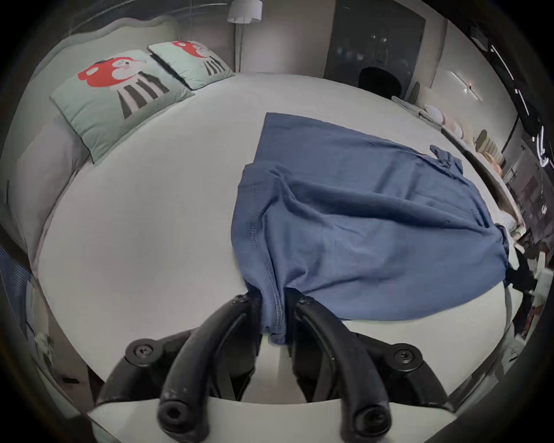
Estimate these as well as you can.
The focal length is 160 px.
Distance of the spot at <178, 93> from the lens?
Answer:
36.0 centimetres.
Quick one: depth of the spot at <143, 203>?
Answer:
15.6 centimetres.
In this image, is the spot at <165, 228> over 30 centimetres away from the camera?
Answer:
No.
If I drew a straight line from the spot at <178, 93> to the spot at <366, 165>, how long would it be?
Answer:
58.0 centimetres.
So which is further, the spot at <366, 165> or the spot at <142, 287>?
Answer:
The spot at <366, 165>.
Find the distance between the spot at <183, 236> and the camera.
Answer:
13.8 centimetres.
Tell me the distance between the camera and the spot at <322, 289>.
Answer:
12.0 centimetres.
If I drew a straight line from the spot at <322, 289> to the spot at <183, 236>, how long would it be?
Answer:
13.2 centimetres.
